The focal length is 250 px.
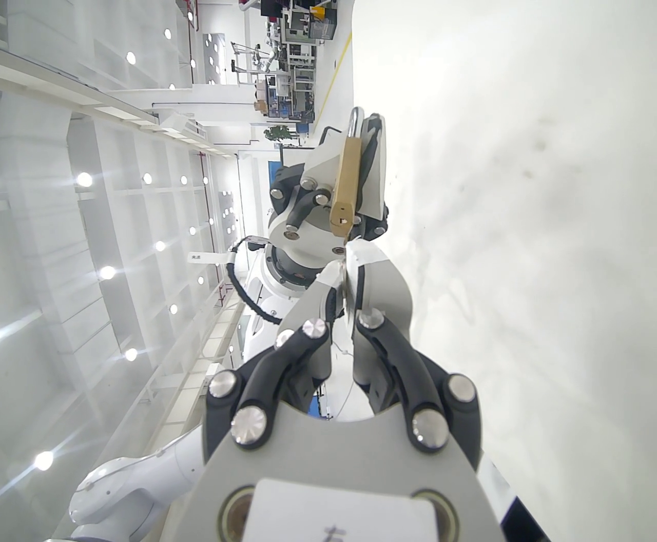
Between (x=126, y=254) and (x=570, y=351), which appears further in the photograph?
(x=126, y=254)

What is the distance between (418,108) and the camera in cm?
27.6

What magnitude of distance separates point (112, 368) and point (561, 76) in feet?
14.450

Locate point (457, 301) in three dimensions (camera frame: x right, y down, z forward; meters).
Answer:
(0.118, 0.043, 0.230)

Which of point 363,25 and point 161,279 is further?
point 161,279

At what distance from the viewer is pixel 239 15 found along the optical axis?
4.744 m

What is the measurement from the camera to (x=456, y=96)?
211 mm

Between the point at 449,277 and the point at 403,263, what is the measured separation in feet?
0.339

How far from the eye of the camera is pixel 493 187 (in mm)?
179

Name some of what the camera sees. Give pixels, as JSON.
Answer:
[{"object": "thin silver key", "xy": [343, 282]}, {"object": "small brass padlock", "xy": [346, 174]}]

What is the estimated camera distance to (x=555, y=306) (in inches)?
5.50

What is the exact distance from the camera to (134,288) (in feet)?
11.352

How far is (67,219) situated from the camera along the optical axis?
8.183ft

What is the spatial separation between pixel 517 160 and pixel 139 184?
187.76 inches

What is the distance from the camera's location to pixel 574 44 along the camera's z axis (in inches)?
4.54

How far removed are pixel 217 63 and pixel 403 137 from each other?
6586 millimetres

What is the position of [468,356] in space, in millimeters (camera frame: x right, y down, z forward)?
(125, 92, 221)

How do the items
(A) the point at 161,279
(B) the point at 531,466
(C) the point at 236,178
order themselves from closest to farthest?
(B) the point at 531,466 < (A) the point at 161,279 < (C) the point at 236,178
